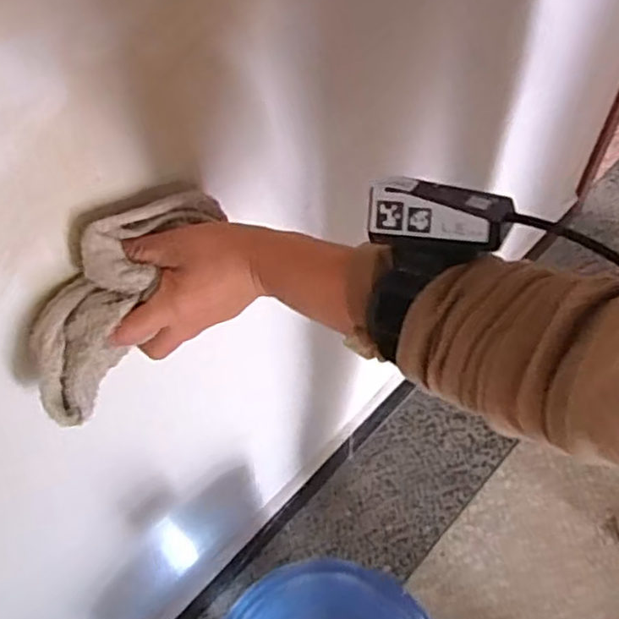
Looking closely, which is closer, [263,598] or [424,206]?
[424,206]

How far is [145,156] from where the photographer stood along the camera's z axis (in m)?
0.396

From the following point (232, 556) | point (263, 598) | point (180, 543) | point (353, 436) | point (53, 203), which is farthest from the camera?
point (353, 436)

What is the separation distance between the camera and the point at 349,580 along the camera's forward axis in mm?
720

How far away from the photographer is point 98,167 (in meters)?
0.373

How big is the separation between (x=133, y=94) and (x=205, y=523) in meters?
0.640

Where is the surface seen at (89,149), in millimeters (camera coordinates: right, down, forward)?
(-123, -90, 360)

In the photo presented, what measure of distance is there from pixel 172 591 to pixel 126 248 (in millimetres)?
646

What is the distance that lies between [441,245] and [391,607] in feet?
1.696

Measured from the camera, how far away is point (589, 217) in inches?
55.77

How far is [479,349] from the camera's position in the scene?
31.2cm

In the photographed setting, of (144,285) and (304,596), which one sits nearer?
(144,285)

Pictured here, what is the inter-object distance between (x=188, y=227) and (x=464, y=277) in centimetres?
17.4

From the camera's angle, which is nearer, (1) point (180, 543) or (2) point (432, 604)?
(1) point (180, 543)

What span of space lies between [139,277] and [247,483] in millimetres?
555

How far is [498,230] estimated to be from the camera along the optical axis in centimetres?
31.5

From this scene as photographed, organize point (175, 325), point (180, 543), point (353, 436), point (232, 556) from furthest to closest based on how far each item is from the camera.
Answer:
point (353, 436), point (232, 556), point (180, 543), point (175, 325)

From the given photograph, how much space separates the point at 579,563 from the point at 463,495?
19.5 centimetres

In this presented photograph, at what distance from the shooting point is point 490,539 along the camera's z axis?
1.061 meters

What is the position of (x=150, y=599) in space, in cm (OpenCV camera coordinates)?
(-20.5, 37.4, 85.2)

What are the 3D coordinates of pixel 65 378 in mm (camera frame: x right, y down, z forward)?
(-152, 43, 405)

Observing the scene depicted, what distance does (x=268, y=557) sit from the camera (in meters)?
1.035

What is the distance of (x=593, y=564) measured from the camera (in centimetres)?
103.8
